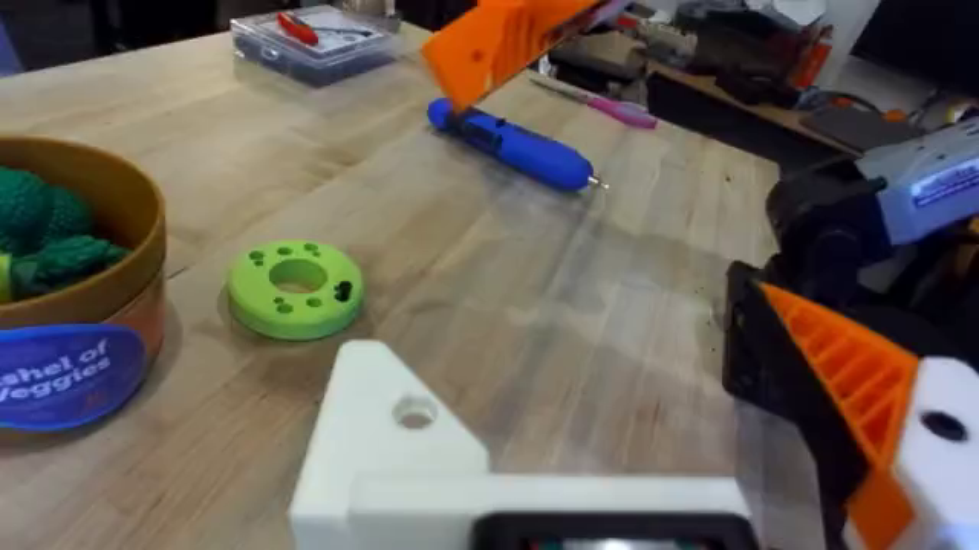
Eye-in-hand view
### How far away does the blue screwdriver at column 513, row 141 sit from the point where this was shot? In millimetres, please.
613 millimetres

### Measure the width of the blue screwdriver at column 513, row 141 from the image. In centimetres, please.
4.5 centimetres

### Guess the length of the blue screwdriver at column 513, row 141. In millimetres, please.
211 millimetres

